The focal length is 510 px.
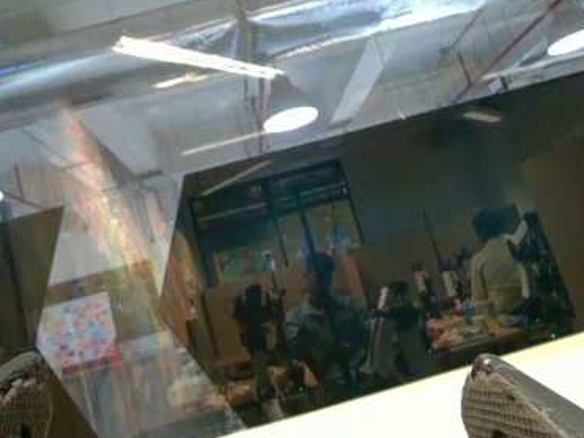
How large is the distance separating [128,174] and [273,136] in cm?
26.0

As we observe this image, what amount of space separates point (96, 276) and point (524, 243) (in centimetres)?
72.8

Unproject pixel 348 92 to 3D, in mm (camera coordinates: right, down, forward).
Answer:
(99, -226, 913)

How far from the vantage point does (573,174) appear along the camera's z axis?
92.3cm

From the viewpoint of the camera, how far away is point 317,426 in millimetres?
812

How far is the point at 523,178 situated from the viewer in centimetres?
91.6

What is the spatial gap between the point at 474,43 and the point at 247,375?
70.6 centimetres

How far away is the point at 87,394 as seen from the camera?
2.672 ft

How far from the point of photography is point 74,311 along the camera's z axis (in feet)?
2.72

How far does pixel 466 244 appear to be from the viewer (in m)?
0.90

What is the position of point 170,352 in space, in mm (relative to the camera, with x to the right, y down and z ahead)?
(-200, 218, 833)

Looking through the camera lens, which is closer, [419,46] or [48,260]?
[48,260]

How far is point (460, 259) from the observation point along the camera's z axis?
89.2 cm

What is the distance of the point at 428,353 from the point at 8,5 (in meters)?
0.96

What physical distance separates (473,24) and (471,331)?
545mm

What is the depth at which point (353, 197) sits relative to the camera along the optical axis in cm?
89.0

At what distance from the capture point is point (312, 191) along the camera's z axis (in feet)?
2.90

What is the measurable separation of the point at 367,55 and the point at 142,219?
0.49m

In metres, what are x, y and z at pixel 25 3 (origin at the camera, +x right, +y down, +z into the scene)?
(-0.489, -0.395, 0.887)

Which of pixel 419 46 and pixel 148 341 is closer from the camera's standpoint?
pixel 148 341
